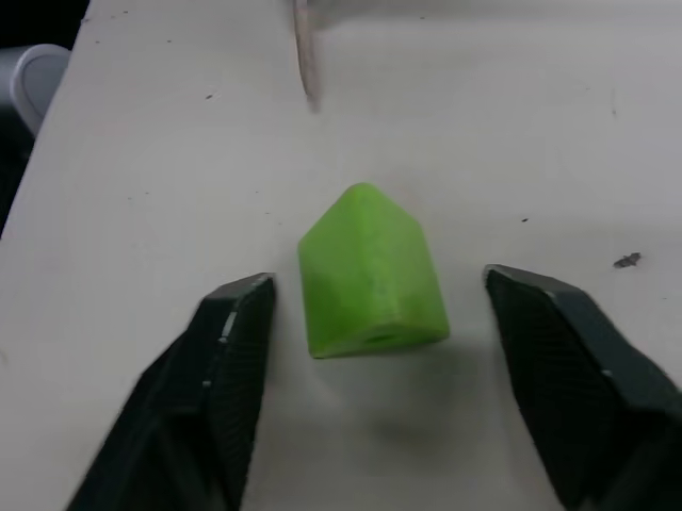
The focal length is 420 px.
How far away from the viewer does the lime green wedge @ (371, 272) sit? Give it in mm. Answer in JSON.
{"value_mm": 75}

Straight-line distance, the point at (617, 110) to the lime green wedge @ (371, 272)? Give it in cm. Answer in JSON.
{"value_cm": 9.2}

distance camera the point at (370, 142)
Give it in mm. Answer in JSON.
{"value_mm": 114}

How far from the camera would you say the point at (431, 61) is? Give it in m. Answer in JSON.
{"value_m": 0.123}

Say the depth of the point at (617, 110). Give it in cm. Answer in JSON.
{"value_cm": 11.4}

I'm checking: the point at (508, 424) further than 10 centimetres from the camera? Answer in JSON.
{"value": false}

